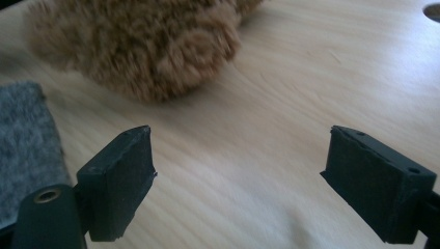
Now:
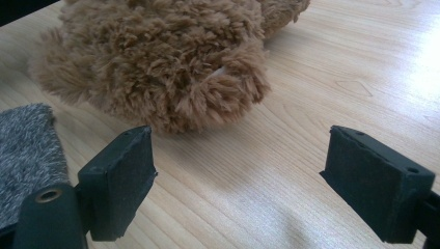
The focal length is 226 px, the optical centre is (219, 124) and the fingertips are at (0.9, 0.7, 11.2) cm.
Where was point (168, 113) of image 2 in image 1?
[151, 75]
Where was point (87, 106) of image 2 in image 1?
[76, 75]
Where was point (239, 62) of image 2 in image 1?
[211, 21]
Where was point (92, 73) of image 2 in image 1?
[79, 38]
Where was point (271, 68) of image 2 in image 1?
[249, 44]
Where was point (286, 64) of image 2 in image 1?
[264, 40]
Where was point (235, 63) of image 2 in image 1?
[207, 21]
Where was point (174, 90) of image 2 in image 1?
[155, 50]
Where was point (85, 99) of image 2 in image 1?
[74, 64]
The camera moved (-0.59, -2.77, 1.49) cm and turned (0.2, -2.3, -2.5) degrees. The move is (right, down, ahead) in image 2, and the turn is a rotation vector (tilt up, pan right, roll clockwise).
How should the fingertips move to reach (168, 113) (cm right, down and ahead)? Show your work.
Same point in image 1: (151, 75)
Lens distortion: small
Corrected for the turn = (151, 75) rotated by (-0.2, 2.3, 2.5) degrees = (163, 74)
Shift in y = 74 − 113 = -39 px
Pixels from centre = 74 − 124 = -50 px
Depth = (focal length × move down − pixels from centre × move ahead) ÷ shift = (226 × (-2.77) − (-50) × 1.49) ÷ (-39) = (-626.02 − (-74.5)) ÷ (-39) = -551.52 ÷ (-39) = 14.1 cm
Right of the camera = (x − centre x) × depth ÷ focal length = (168 − 219) × 14.1 ÷ 226 = -3.2 cm
Down from the camera = (y − centre y) × depth ÷ focal length = (113 − 124) × 14.1 ÷ 226 = -0.7 cm
From the fingertips = (right, down, depth) − fingertips = (-3.2, -0.7, 14.1) − (0.9, 0.7, 11.2) = (-4.1, -1.4, 2.9) cm
If I closed now, would that point be between the fingertips? no
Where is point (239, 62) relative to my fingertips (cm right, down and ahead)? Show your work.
Same point in image 1: (211, 21)
Lens distortion: small
Corrected for the turn = (211, 21) rotated by (-0.2, 2.3, 2.5) degrees = (225, 22)
Shift in y = 22 − 62 = -40 px
Pixels from centre = 22 − 124 = -102 px
Depth = (focal length × move down − pixels from centre × move ahead) ÷ shift = (226 × (-2.77) − (-102) × 1.49) ÷ (-40) = (-626.02 − (-151.98)) ÷ (-40) = -474.04 ÷ (-40) = 11.9 cm
Right of the camera = (x − centre x) × depth ÷ focal length = (239 − 219) × 11.9 ÷ 226 = 1.1 cm
Down from the camera = (y − centre y) × depth ÷ focal length = (62 − 124) × 11.9 ÷ 226 = -3.3 cm
From the fingertips = (right, down, depth) − fingertips = (1.1, -3.3, 11.9) − (0.9, 0.7, 11.2) = (0.2, -4.0, 0.7) cm
If I closed now, would that point be between the fingertips? no
